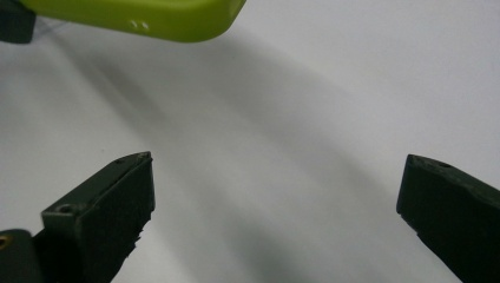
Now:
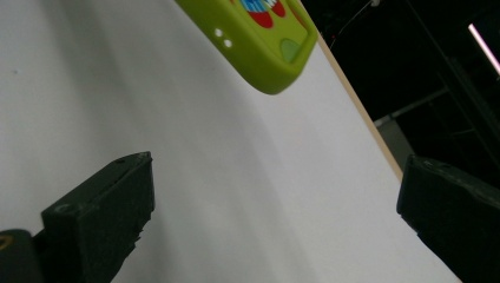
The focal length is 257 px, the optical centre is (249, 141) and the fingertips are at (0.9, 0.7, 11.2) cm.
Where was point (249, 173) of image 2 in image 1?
[309, 127]
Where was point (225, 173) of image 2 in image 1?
[283, 139]
